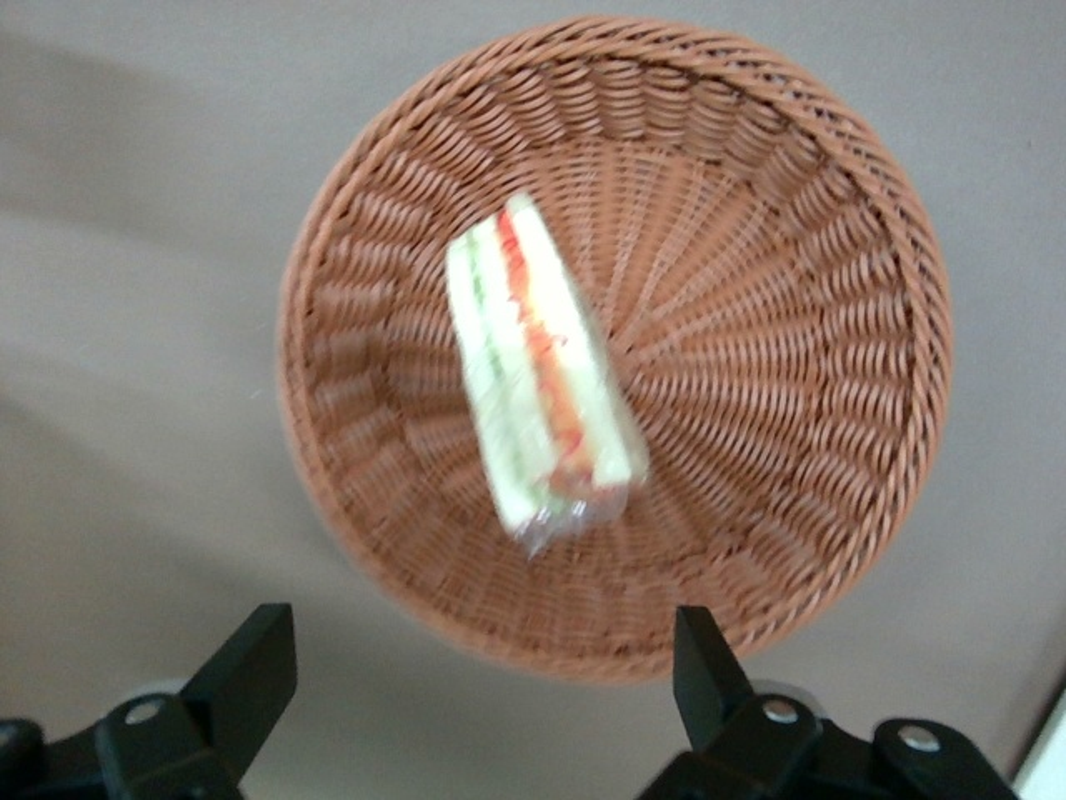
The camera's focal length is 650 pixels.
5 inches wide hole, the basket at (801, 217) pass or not No.
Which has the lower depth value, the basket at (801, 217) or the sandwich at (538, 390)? Going with the sandwich.
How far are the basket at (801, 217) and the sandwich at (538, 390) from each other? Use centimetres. Roughly 16 centimetres.
